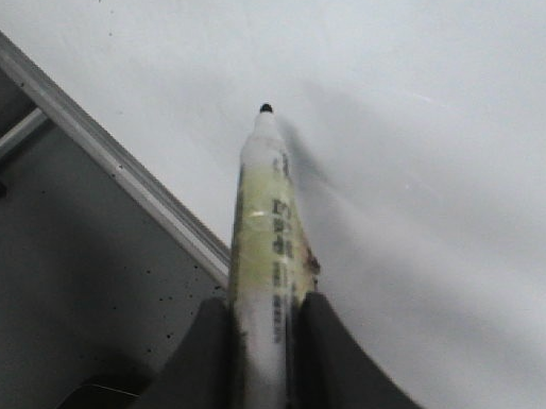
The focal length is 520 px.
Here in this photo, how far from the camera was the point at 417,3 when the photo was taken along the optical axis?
0.159 metres

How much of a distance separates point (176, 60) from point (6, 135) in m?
1.174

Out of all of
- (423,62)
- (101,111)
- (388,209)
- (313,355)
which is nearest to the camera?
(313,355)

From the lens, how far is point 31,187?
126.8cm

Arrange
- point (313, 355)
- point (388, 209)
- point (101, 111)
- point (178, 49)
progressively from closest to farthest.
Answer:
point (313, 355) < point (388, 209) < point (178, 49) < point (101, 111)

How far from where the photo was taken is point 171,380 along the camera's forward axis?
0.081 metres

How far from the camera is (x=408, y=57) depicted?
167mm

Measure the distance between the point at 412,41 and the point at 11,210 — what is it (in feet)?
4.207

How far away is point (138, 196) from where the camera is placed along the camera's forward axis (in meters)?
0.271

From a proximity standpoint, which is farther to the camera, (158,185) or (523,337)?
(158,185)

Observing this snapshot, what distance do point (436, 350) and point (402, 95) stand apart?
9.6 centimetres

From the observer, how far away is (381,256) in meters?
0.199

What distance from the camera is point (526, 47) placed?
14.6cm

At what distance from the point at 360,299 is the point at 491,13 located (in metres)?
0.115

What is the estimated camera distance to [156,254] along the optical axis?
1178mm

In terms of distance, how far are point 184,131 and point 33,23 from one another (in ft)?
0.385

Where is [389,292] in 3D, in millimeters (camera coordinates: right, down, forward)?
(45, 34, 203)

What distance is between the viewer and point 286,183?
143 millimetres

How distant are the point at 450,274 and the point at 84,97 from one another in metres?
0.206

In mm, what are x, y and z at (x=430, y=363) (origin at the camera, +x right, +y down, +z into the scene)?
(60, 61, 202)

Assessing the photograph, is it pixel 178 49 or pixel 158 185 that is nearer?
pixel 178 49

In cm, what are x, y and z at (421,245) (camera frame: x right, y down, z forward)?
(5.3, 1.5, 18.7)

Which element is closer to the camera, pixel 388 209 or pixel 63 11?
pixel 388 209
